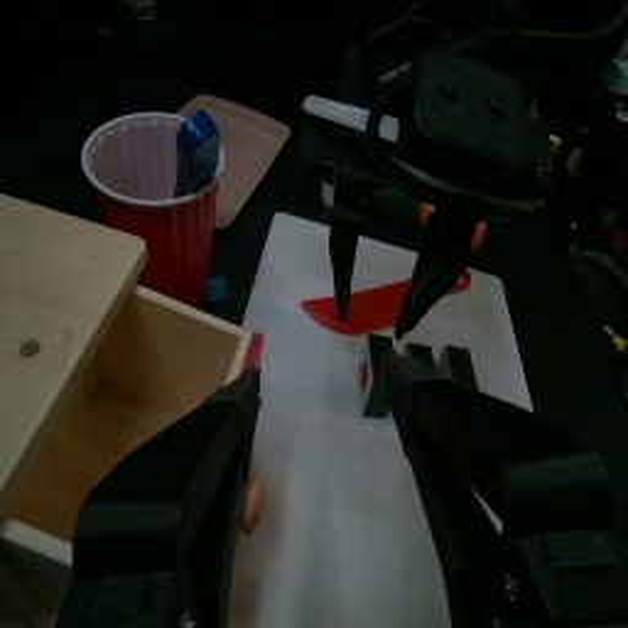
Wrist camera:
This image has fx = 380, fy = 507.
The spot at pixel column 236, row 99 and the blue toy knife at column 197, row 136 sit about forty-one centimetres from each other.
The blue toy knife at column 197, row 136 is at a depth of twenty-one centimetres.
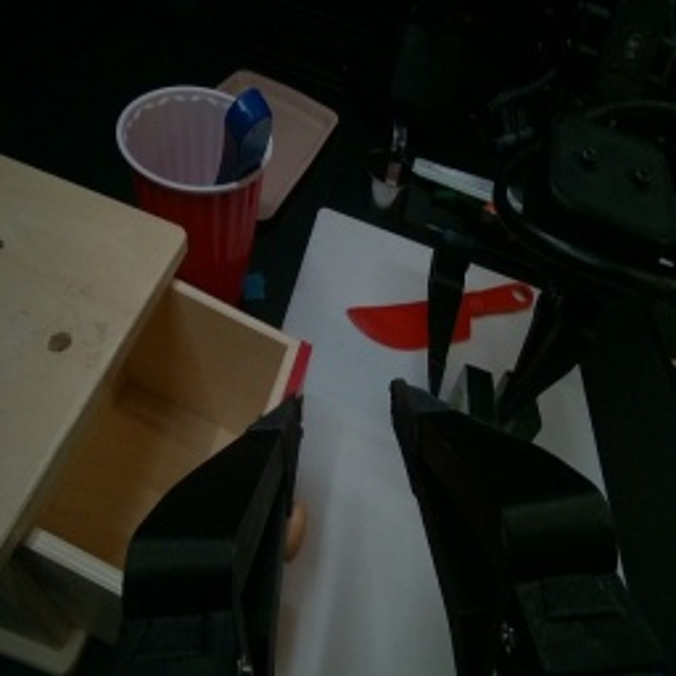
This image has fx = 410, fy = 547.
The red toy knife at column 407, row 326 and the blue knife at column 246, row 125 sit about twenty centimetres from each other.
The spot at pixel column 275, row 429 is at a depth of eleven centimetres.
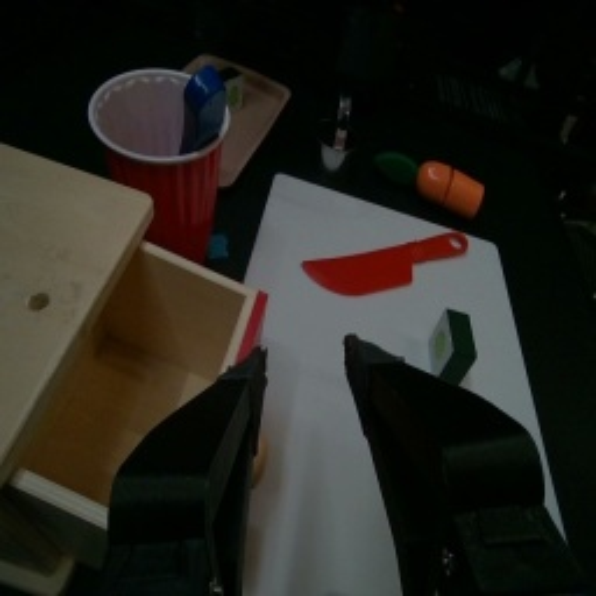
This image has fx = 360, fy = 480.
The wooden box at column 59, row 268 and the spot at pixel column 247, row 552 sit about sixteen centimetres from each other.
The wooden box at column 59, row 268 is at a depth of eighteen centimetres.
